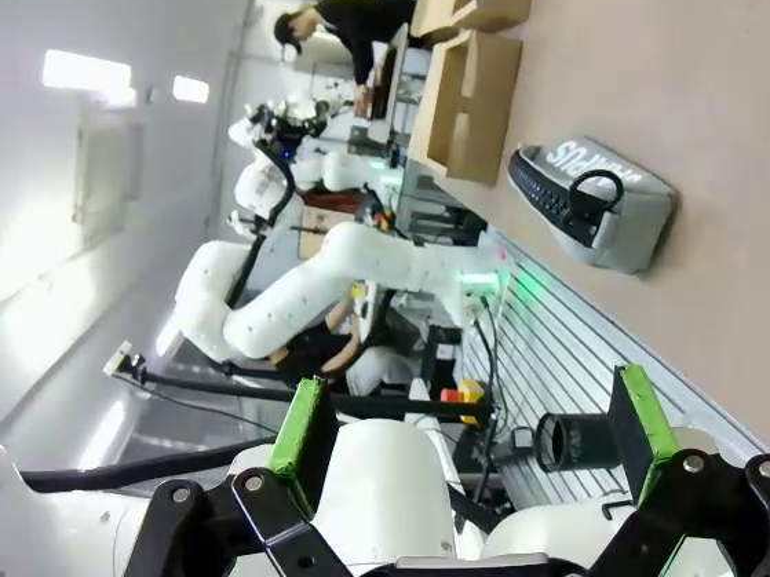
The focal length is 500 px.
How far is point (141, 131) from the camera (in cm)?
332.7
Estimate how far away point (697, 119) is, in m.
0.35
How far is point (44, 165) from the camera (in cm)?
206.7
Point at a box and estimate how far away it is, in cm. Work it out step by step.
Position in the image: (482, 54)
Edge pixels: (448, 177), (483, 33)
Size in the image = √((483 − 448)² + (177 − 33)²) = 148 px
Physical size ≈ 23.7 cm
Distance from the camera = focal length × physical size / size in the image = 500 × 23.7 / 148 = 80.1 cm
